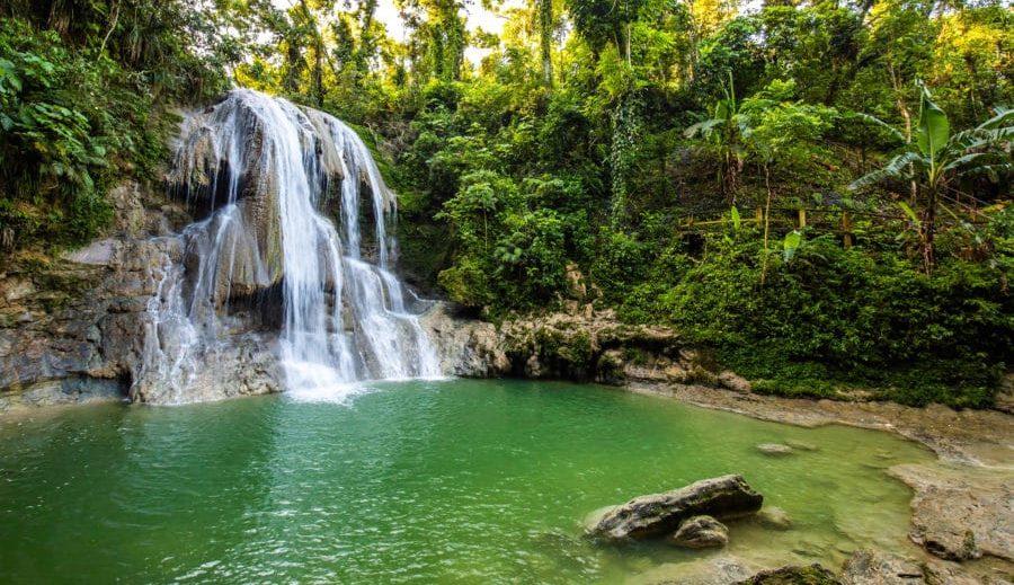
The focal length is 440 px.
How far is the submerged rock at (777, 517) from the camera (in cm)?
477.7
